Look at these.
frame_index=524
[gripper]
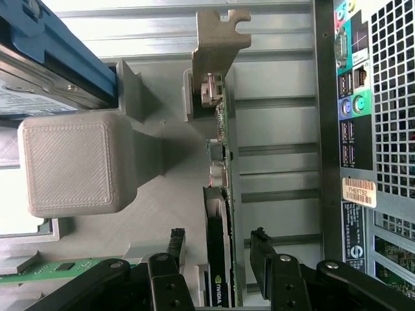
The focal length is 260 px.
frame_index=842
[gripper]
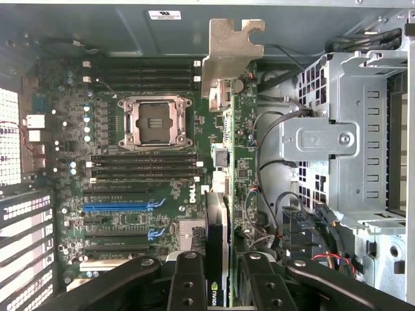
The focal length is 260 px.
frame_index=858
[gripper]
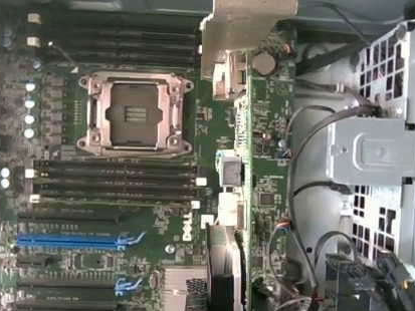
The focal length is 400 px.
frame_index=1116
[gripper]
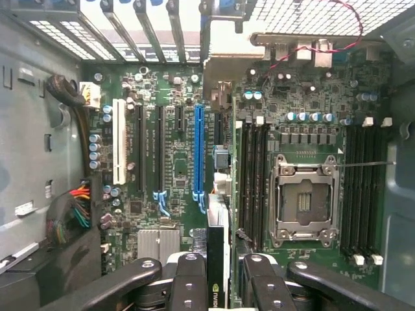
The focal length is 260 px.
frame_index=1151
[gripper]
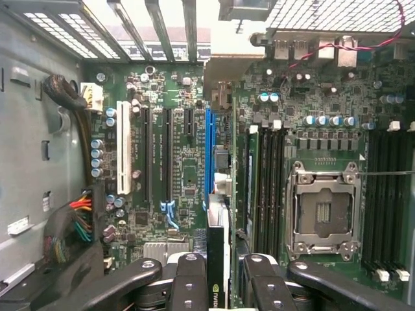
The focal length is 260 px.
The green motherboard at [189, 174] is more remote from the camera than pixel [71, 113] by 33 mm.
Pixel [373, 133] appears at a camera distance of 248 mm.
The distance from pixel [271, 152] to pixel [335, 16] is 121 mm.
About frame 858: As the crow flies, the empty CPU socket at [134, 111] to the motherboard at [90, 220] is 106 mm.
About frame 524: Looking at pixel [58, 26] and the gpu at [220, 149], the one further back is the gpu at [220, 149].
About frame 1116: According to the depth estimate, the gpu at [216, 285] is 119 mm from the camera.
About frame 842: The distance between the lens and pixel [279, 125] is 289 mm.
